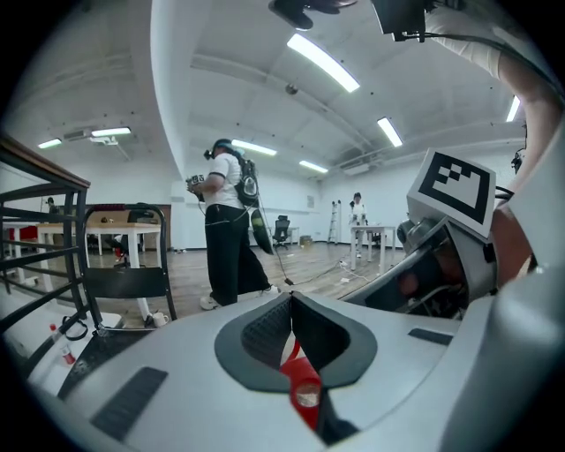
Distance (the surface at <349, 290>, the surface at <357, 265>) (m): 1.14
farther item, the surface at <357, 265> vs the surface at <176, 249>: surface at <176, 249>
depth reading for the surface at <206, 127> (m): 2.44
the surface at <206, 127> → the surface at <176, 249> length (m): 3.26
more distant: the surface at <178, 174> or the surface at <349, 290>: surface at <178, 174>
